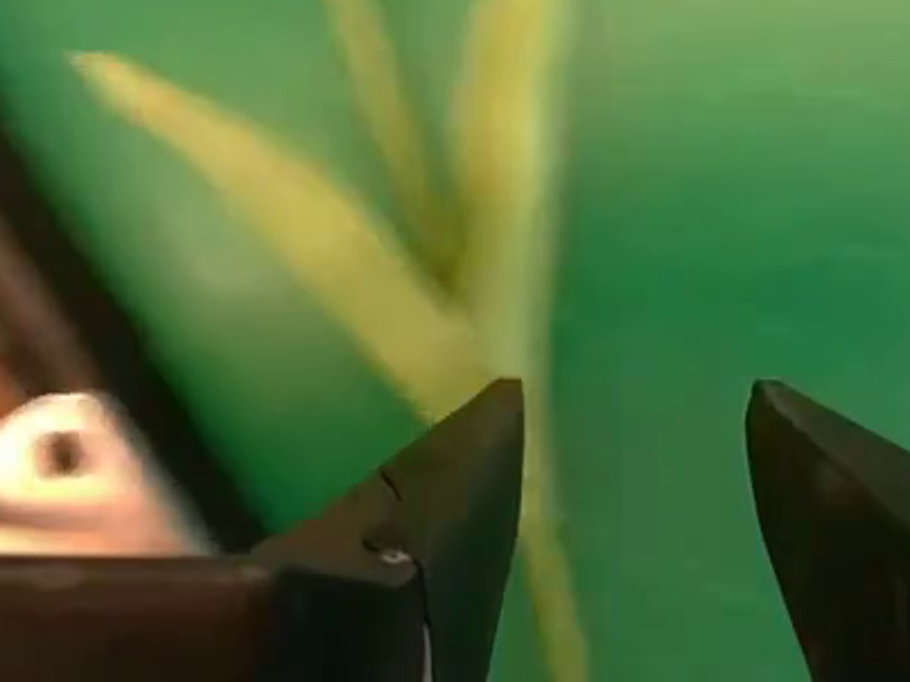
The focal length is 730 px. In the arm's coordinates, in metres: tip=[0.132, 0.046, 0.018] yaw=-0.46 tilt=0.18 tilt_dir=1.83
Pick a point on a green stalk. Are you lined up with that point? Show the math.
Green stalk: pixel (545, 570)
Going straight down, the gripper lands at: (618, 356)
Gap right in the picture ≈ -0.014 m
Gap up in the picture ≈ -0.047 m
Picture right, in the arm's axes = (cos(yaw), sin(yaw)) = (cos(-0.46), sin(-0.46)) = (0.896, -0.444)
Picture up, in the arm's axes = (-sin(yaw), cos(yaw)) = (0.444, 0.896)
Move = gap right * picture right + gap up * picture up = -0.014 * (0.896, -0.444) + (-0.047) * (0.444, 0.896) = (-0.033, -0.036) m
Target = tip + move = (0.132, 0.046) + (-0.033, -0.036) = (0.099, 0.010) m
Distance to move = sqrt((-0.033)^2 + (-0.036)^2) = 0.049 m
Lined up (within 0.02 m)? 0.049 >= 0.02, so no
